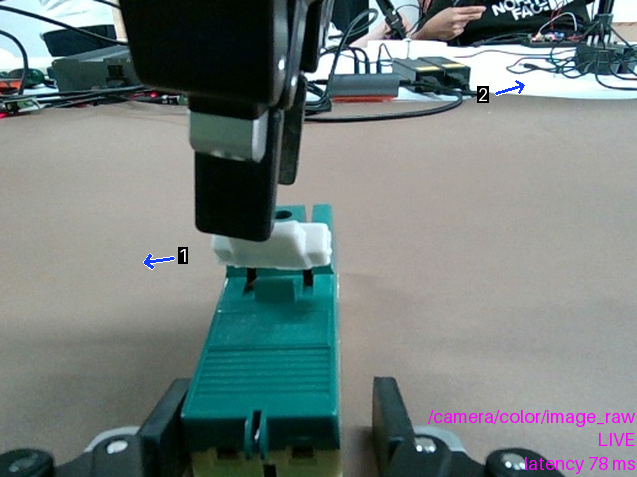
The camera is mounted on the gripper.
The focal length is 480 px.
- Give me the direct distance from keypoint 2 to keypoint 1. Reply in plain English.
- The actual distance between keypoint 2 and keypoint 1 is close to 617 millimetres.
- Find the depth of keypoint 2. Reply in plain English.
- In this image, the depth of keypoint 2 is roughly 680 millimetres.
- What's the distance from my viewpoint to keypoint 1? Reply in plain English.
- The depth of keypoint 1 is 260 millimetres.
